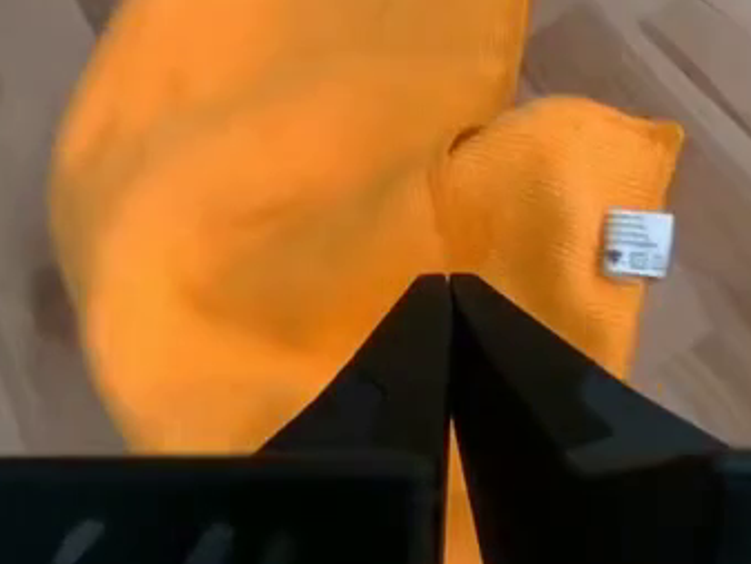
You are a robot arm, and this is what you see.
<question>the white tag at pixel (636, 230), width
Answer in centimeters.</question>
<answer>2.1</answer>
<question>If you stretched a string from the orange towel at pixel (299, 163) straight to the white tag at pixel (636, 230), how long would it be? Answer in centimeters.</question>
<answer>11.8</answer>
<question>whats closer to the camera the white tag at pixel (636, 230) or the orange towel at pixel (299, 163)</question>
<answer>white tag</answer>
